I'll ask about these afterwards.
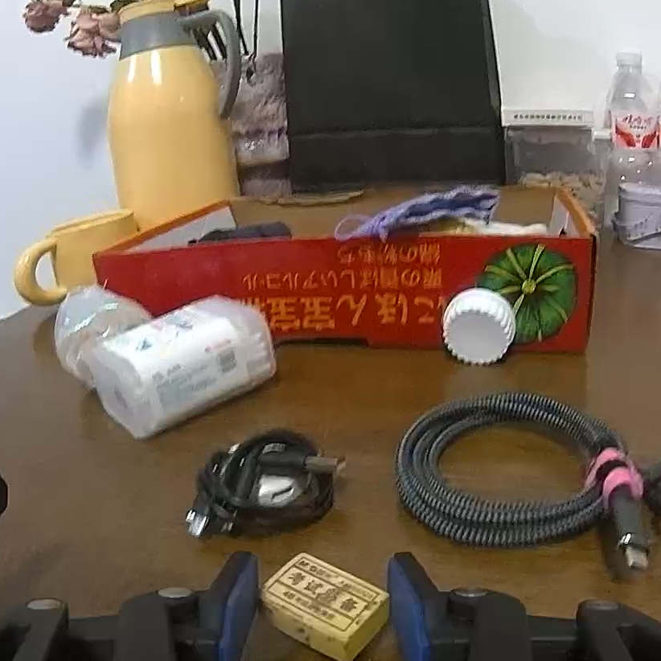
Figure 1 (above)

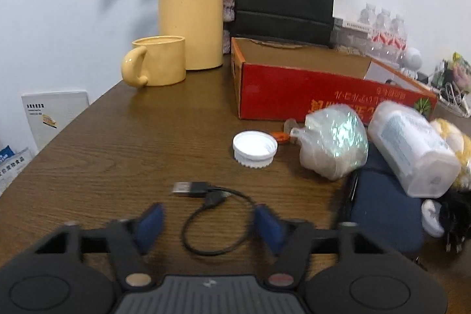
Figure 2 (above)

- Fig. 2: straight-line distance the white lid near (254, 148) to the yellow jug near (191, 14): 34 centimeters.
